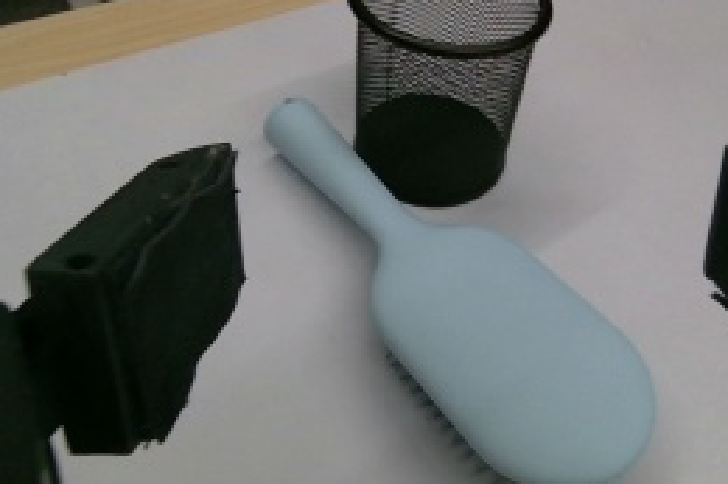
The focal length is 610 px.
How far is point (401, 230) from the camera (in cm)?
25.6
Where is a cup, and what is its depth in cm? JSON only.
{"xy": [446, 65], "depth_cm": 24.6}
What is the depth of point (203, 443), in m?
0.222
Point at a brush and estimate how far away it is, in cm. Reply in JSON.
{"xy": [502, 359], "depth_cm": 21.2}
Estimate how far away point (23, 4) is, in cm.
143.8
